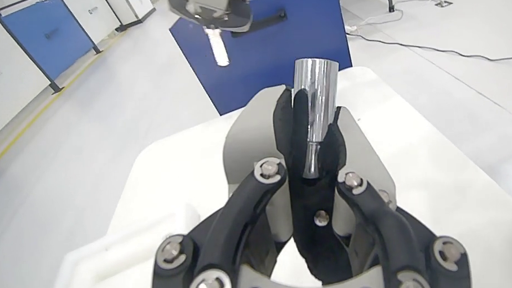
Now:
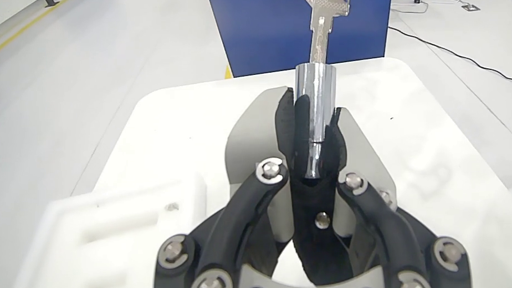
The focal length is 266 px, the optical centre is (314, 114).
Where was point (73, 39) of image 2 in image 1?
[81, 117]
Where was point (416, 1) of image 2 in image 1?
[390, 10]
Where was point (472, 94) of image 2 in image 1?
[461, 83]
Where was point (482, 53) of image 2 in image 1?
[463, 43]
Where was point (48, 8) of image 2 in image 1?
[55, 94]
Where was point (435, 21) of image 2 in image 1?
[412, 24]
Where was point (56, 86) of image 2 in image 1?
[71, 164]
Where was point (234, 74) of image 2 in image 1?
[220, 113]
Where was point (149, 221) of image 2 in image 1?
[150, 252]
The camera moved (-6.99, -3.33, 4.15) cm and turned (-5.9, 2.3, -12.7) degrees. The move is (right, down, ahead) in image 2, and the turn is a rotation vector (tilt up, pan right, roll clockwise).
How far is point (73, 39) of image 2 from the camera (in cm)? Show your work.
Same point in image 1: (81, 117)
Lens distortion: too large to triangulate
Depth by eye ~ 229.5 cm
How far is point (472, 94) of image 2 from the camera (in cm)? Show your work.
Same point in image 1: (461, 83)
Lens distortion: small
With the camera's turn undone = (461, 83) rotated by (5.9, -2.3, 12.7) degrees = (455, 88)
Shift in x = 455 - 472 = -17 px
Pixels from centre = 455 - 314 = 141 px
Depth = (focal length * move right - pixels from centre * move ahead) / shift = (266 * (-6.99) - 141 * 4.15) / (-17) = (-1859.34 - 585.15) / (-17) = -2444.49 / (-17) = 143.8 cm
